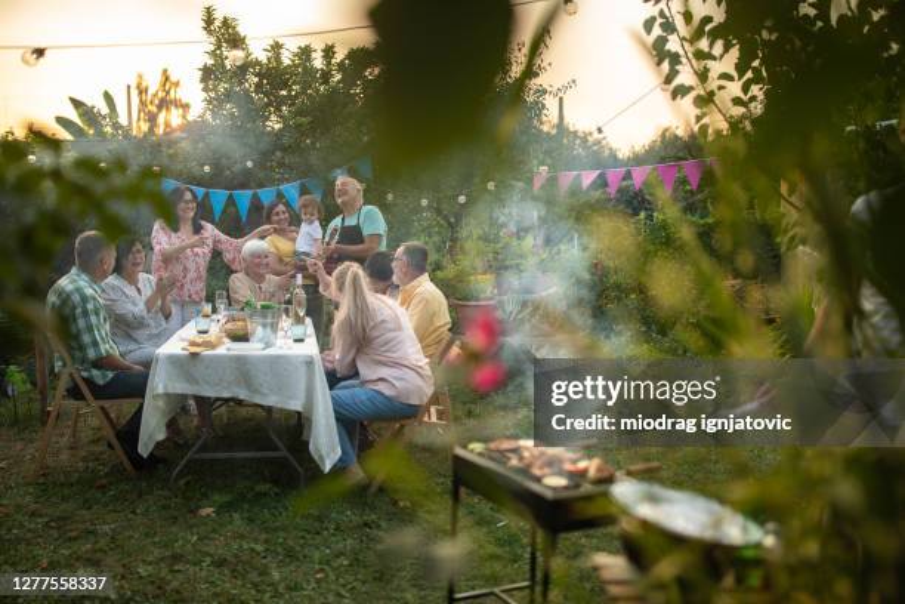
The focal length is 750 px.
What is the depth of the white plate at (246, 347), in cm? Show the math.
Opposite edges: (225, 348), (263, 347)
Physical span ≈ 20.0 cm
Span in pixels = √((263 − 225)² + (348 − 347)²) = 38 px
Depth = focal length × physical span ÷ span in pixels = 750 × 20.0 ÷ 38 = 394.7 cm
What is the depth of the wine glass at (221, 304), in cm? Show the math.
Opposite edges: (220, 289), (223, 316)
Physical span ≈ 18.4 cm
Span in pixels = √((223 − 220)² + (316 − 289)²) = 27 px
Depth = focal length × physical span ÷ span in pixels = 750 × 18.4 ÷ 27 = 511.1 cm
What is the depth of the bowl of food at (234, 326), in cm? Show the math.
Opposite edges: (235, 310), (235, 341)
Physical span ≈ 16.7 cm
Span in pixels = 341 − 310 = 31 px
Depth = focal length × physical span ÷ span in pixels = 750 × 16.7 ÷ 31 = 404.0 cm
